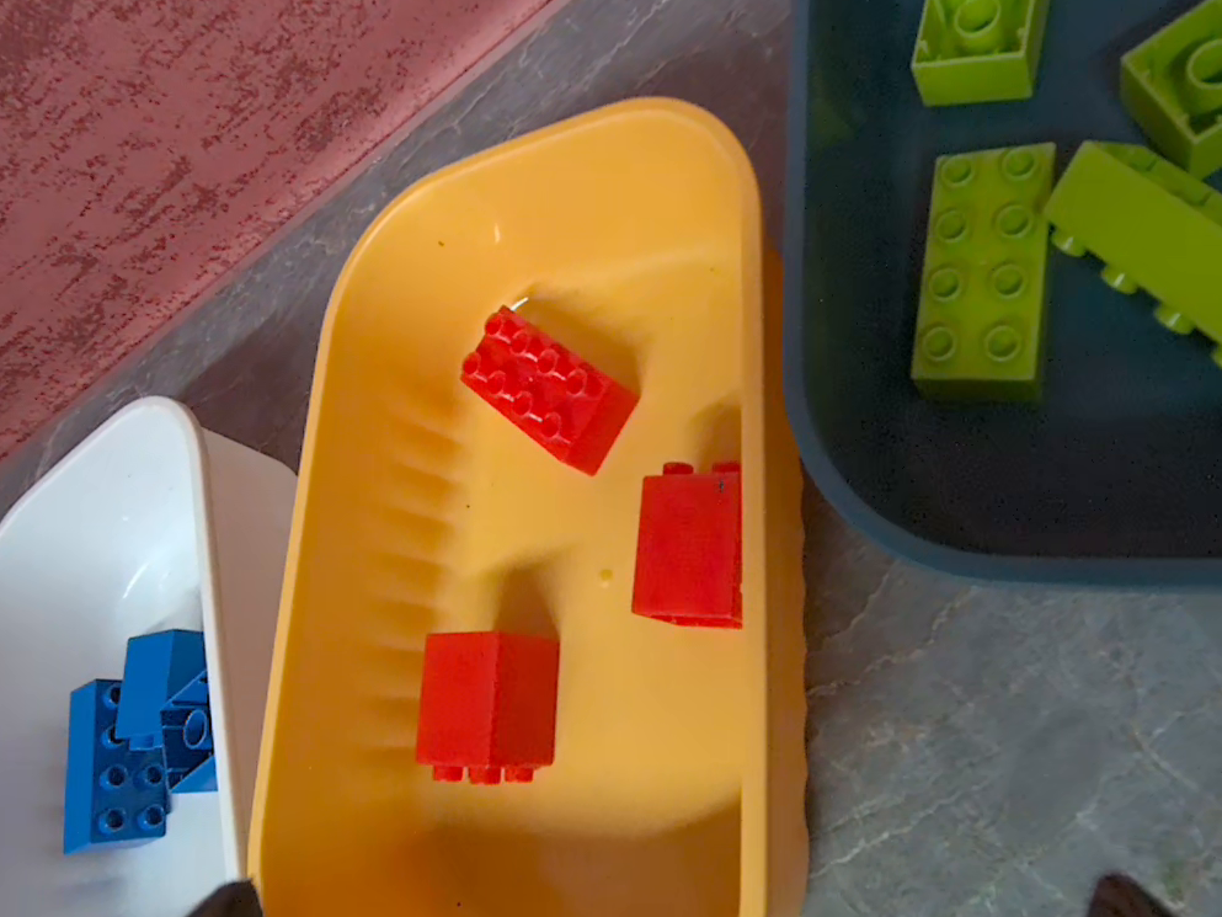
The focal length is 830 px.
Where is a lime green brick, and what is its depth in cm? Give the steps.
Location: (982, 271)
Opposite edges: (974, 400), (990, 150)
Span in pixels = sqrt((990 - 974)**2 + (400 - 150)**2) = 251 px
Physical span ~ 6.7 cm
Depth = focal length * physical span / span in pixels = 830 * 6.7 / 251 = 22.2 cm
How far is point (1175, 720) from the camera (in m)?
0.199
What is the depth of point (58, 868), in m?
0.346
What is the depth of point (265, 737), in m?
0.251
